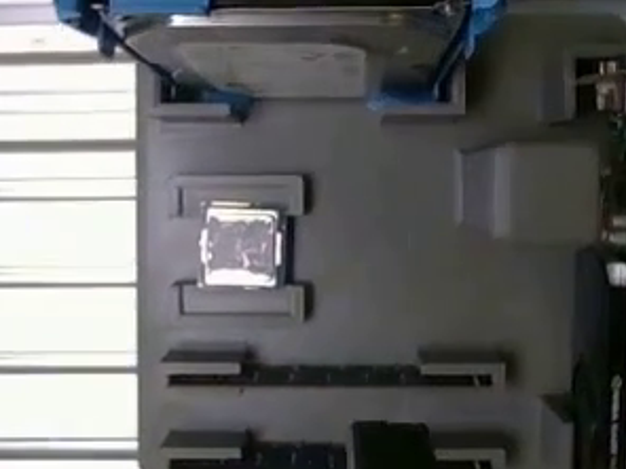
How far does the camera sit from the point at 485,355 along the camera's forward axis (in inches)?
14.12

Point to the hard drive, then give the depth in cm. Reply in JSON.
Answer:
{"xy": [275, 45], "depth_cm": 24.8}

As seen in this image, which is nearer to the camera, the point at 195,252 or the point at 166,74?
the point at 166,74

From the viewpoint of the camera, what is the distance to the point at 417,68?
0.937ft

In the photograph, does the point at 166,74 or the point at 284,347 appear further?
the point at 284,347

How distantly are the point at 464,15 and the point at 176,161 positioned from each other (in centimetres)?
17.5

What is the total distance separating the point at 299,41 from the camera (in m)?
0.24

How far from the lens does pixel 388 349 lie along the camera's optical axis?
36.7 cm

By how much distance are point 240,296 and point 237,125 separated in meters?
0.07

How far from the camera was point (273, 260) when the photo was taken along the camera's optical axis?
0.36 meters

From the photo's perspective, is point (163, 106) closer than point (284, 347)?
Yes

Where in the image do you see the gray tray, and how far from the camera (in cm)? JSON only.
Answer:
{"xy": [375, 275], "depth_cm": 36.6}

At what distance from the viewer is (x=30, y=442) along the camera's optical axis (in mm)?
386

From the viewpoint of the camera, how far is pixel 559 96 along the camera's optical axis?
1.076ft

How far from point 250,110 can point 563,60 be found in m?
0.13

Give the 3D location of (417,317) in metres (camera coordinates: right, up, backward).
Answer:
(0.046, -0.036, -0.366)

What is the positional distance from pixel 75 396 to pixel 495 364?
0.616 feet

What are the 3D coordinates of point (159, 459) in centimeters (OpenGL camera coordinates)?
(-6.4, -9.3, -35.3)

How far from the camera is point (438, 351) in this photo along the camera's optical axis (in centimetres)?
36.5
